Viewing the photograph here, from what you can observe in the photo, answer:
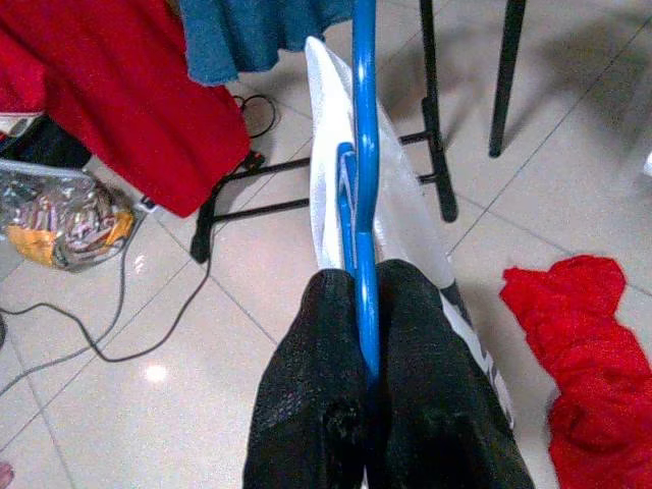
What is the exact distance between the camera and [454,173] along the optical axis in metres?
0.976

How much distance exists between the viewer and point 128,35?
759 mm

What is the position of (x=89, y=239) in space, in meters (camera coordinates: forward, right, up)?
(1.083, -0.633, -0.003)

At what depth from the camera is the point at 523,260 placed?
0.848 meters

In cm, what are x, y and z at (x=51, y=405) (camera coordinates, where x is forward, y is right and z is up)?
(102.4, -69.5, -42.3)

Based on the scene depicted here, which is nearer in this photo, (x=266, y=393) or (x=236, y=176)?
(x=266, y=393)

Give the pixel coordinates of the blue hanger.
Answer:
(365, 153)

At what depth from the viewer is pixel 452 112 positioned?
3.465 ft

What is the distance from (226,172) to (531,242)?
719 mm

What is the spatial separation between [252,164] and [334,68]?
38.69 inches

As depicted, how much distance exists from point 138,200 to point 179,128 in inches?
16.04

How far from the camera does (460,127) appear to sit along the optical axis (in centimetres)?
102.9

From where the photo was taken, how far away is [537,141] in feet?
3.125

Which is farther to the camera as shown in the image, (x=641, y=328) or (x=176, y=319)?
(x=176, y=319)

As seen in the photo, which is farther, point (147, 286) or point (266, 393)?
point (147, 286)

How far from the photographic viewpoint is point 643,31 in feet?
3.262

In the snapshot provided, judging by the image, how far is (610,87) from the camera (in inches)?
37.60

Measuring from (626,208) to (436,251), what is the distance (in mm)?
881
